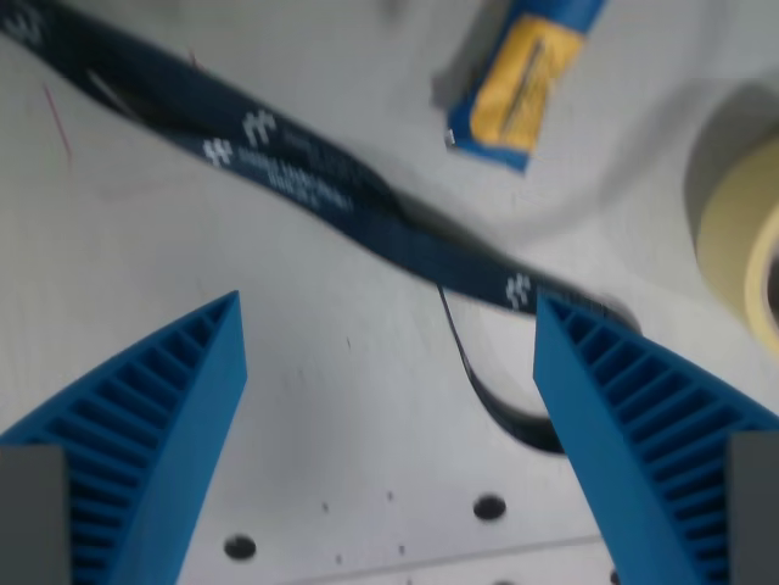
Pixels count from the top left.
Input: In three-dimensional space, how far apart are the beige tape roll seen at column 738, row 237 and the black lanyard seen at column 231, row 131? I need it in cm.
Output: 21.7
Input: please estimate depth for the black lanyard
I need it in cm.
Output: 31.6
